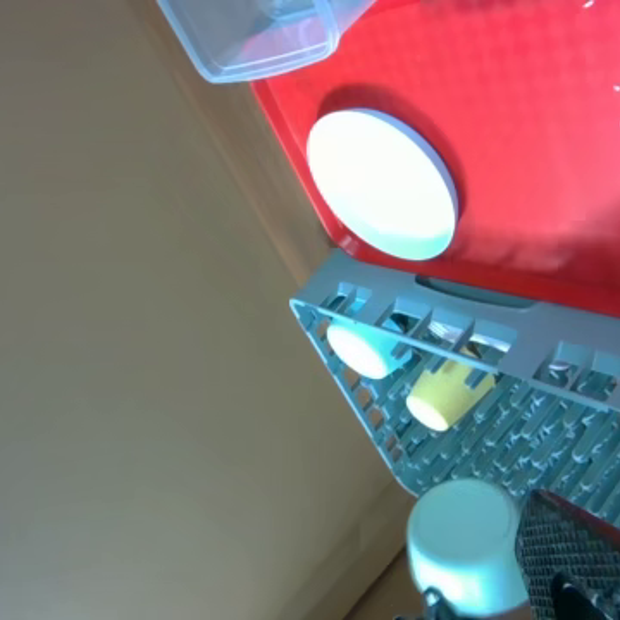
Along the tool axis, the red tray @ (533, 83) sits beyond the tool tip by 35.4 cm.
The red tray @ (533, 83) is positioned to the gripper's right.
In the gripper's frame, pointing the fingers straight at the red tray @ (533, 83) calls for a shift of 19.8 cm right and 5.3 cm up.
